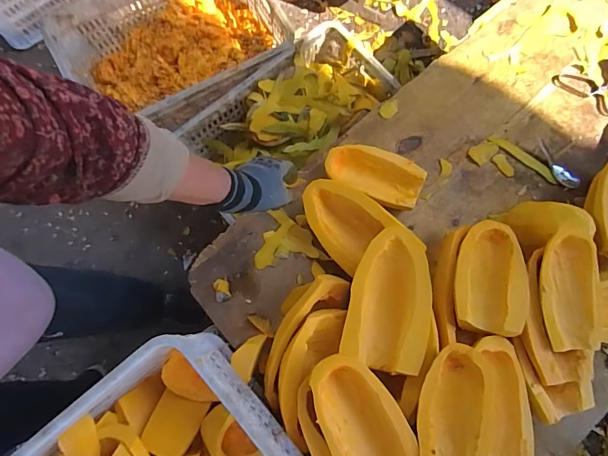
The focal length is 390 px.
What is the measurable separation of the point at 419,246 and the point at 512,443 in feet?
1.108

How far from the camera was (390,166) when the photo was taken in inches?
28.71

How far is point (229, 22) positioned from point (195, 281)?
755mm

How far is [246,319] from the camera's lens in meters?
0.712

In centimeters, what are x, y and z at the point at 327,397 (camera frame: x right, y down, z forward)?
(3.5, 24.8, 56.8)

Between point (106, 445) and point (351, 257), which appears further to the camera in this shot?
point (351, 257)

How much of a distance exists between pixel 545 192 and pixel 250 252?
0.593 metres

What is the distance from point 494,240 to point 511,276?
0.070m

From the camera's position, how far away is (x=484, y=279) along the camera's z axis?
2.138ft

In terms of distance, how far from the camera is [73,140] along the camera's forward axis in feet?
0.932

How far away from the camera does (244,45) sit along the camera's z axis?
1.074 m

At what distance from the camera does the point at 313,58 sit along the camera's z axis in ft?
3.288

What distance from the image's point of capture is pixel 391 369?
58.6cm

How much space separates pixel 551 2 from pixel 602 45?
0.475 ft

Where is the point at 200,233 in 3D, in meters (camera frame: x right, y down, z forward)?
(-0.289, 0.014, 1.116)

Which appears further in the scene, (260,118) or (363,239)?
(260,118)

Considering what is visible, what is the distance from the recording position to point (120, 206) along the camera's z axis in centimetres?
113.9

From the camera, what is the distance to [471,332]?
0.633 metres

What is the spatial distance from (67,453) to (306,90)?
0.810m

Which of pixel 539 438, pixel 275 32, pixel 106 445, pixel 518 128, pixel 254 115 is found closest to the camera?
pixel 106 445

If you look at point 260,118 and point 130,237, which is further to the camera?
point 130,237

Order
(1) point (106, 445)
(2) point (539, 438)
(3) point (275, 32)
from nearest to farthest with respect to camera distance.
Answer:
(1) point (106, 445), (2) point (539, 438), (3) point (275, 32)

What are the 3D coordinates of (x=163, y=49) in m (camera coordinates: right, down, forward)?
(-0.365, -0.467, 1.038)
